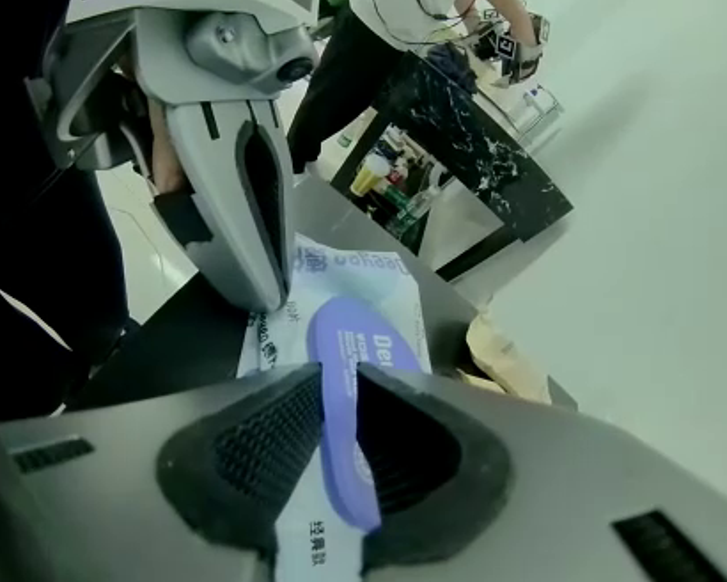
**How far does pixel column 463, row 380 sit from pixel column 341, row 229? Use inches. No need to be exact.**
About 6 inches apart.

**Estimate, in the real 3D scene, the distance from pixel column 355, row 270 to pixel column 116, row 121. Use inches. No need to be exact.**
About 6 inches, straight-line.

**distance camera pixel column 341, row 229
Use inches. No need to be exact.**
Depth: 8 inches.

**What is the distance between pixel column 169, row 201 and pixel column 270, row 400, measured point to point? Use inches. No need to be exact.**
Best guess: 3 inches.

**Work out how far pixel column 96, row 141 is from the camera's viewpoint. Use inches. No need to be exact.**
About 3 inches from the camera.

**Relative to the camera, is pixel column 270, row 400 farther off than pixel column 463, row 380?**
no

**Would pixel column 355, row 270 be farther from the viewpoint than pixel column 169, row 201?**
yes

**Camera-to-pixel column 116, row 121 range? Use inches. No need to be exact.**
Estimated at 3 inches.

